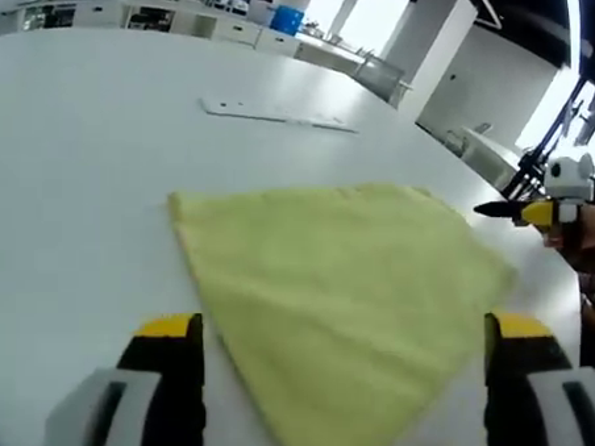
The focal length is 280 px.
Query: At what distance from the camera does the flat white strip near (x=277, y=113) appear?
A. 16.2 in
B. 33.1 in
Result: A.
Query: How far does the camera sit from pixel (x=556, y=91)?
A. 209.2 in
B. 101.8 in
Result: B.
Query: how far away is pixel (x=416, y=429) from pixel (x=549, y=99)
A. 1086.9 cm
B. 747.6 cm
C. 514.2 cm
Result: C.
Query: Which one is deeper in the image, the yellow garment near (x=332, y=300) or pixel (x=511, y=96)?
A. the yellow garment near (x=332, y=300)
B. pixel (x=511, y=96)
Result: B.
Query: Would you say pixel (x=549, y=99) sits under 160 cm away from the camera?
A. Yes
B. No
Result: B.
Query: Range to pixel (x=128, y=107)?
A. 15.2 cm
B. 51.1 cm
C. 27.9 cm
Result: C.
